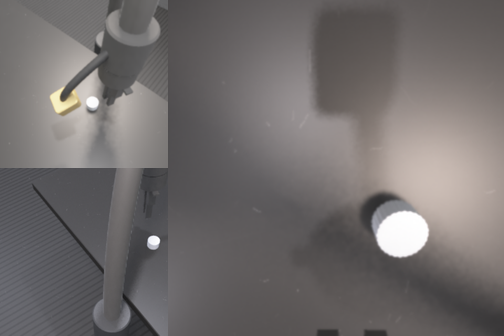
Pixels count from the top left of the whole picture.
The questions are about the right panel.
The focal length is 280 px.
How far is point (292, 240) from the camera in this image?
0.634ft

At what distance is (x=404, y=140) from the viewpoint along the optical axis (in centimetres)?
18.1

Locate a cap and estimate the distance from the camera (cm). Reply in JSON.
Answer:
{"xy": [399, 228], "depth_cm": 17.2}

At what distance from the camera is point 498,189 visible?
0.627ft

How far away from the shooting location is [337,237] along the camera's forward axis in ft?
0.637

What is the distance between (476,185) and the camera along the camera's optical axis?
19.0 cm

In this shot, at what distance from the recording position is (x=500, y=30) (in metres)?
0.170

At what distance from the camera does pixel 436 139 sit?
0.596ft

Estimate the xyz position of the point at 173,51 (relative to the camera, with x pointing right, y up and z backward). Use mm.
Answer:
(-93, 64, -163)

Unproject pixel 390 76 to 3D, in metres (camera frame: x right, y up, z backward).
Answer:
(0.030, 0.049, -0.172)

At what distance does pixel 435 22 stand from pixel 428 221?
4.63 inches

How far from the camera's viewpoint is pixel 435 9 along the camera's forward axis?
166mm
